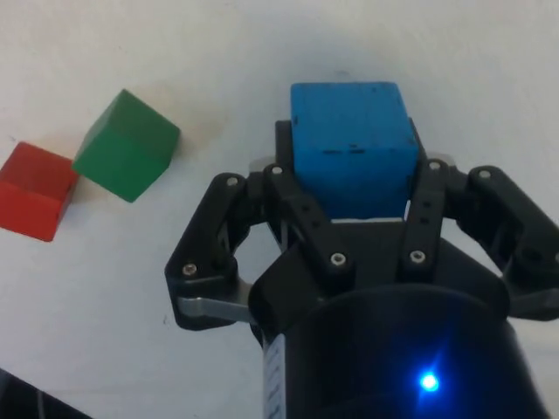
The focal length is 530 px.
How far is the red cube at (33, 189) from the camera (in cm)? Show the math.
Physical span ≈ 6.6 cm
Edge pixels: (19, 232), (46, 151)
Apparent span = sqrt((46 - 19)^2 + (232 - 151)^2) = 85 px
Distance = focal length * physical span / apparent span = 530 * 6.6 / 85 = 41.2 cm
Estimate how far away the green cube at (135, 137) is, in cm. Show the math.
Physical span ≈ 6.7 cm
Edge pixels: (102, 185), (155, 110)
Apparent span = sqrt((155 - 102)^2 + (185 - 110)^2) = 92 px
Distance = focal length * physical span / apparent span = 530 * 6.7 / 92 = 38.6 cm
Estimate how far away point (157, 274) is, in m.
0.523
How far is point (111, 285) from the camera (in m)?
0.535
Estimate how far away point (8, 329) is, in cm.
58.9
